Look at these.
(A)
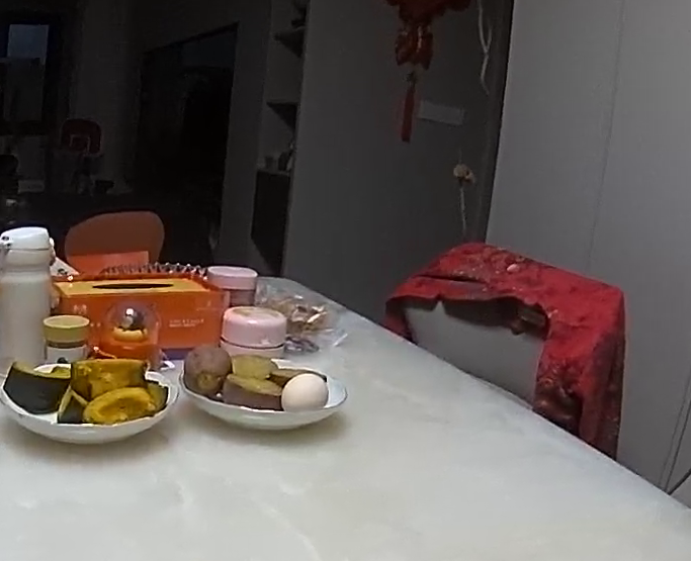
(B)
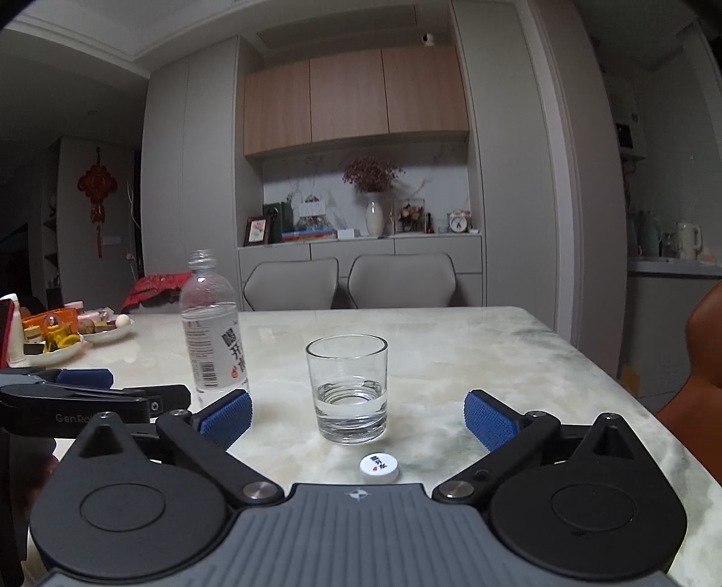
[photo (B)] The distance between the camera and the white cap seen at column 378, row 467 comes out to 0.7 feet.
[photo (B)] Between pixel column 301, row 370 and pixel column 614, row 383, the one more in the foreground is pixel column 614, row 383.
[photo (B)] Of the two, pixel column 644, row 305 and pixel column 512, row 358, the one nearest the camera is pixel column 512, row 358.
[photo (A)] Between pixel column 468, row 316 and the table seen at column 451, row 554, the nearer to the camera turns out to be the table seen at column 451, row 554.
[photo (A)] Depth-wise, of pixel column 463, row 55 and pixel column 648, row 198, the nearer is pixel column 648, row 198.
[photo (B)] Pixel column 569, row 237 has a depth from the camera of 4.1 feet.
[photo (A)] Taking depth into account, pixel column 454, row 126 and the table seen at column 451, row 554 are 10.2 feet apart.
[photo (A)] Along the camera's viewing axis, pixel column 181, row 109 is 14.8 feet out.
